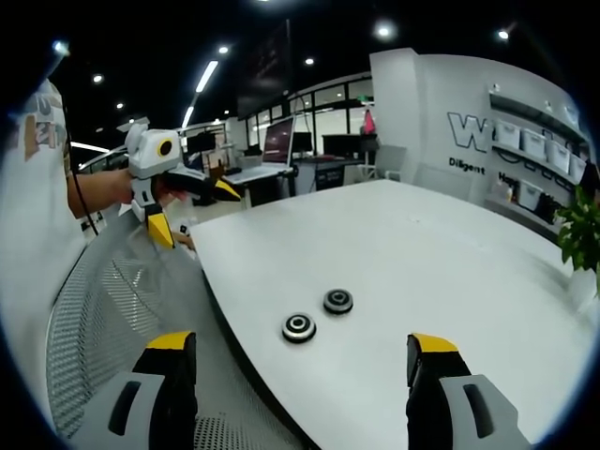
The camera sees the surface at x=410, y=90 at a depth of 156.8 cm.
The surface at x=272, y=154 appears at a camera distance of 90.6 cm.
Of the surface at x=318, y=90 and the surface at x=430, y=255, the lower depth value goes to the surface at x=430, y=255.
